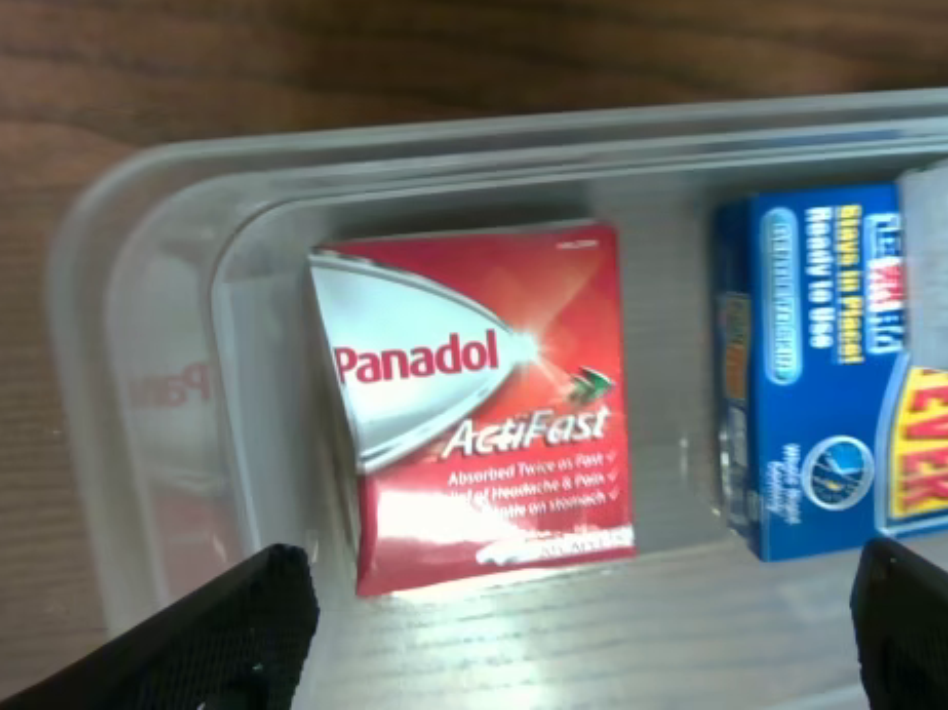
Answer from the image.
Query: Suppose the image is mirrored across its vertical midline. Is the container near column 692, row 626 then left or right of centre?
Result: Left
Query: Which side edge of the image is the blue box near column 887, row 446 close to, left or right?
Result: Right
